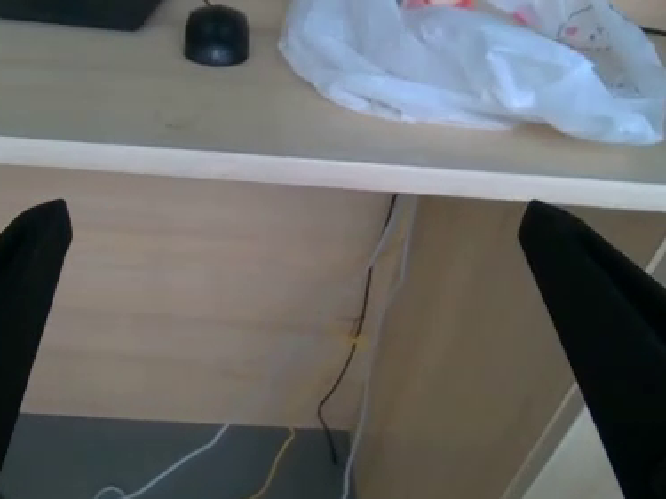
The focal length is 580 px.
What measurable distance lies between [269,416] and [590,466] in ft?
2.665

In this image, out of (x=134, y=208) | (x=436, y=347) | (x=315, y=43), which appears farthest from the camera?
(x=134, y=208)

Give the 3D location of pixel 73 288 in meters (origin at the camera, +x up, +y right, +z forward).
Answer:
(-0.072, -0.469, 1.012)

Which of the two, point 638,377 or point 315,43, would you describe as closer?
point 638,377

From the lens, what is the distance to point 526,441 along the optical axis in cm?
60.3

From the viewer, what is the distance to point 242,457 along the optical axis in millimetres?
1219

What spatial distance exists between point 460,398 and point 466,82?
476 mm

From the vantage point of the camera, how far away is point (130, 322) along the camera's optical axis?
1077 millimetres

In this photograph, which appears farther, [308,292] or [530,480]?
[308,292]

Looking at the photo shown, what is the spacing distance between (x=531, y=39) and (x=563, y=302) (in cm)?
27.0

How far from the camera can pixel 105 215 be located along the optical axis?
3.012ft

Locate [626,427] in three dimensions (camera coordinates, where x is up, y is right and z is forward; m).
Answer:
(-0.029, 0.047, 0.101)

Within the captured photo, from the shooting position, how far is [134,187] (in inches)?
35.19

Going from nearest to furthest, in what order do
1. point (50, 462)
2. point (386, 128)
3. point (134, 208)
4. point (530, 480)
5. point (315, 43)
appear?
point (386, 128), point (315, 43), point (530, 480), point (134, 208), point (50, 462)

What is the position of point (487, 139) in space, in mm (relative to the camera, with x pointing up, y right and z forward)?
(73, 101, 403)

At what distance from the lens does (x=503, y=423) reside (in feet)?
2.121

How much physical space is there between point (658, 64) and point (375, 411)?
76.4 cm

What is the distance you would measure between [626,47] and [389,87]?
8.85 inches

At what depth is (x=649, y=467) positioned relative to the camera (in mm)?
96

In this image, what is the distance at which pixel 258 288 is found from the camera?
3.431ft

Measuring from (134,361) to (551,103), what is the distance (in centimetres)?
99.6

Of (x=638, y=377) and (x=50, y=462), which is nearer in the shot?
(x=638, y=377)

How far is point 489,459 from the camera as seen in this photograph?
26.55 inches
